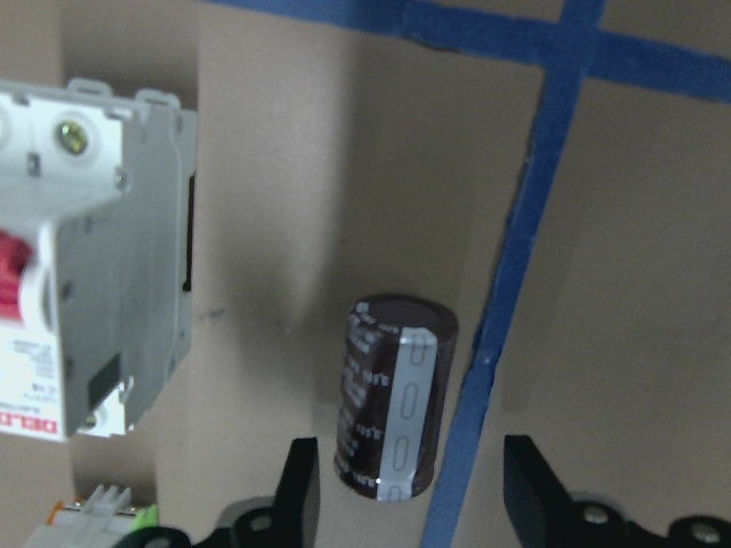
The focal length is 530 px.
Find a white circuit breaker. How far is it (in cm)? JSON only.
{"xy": [97, 164], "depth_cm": 10.2}
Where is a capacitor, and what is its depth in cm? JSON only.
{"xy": [402, 337], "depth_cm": 13.2}
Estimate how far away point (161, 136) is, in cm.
12.2
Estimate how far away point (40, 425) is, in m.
0.095
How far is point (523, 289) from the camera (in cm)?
15.6
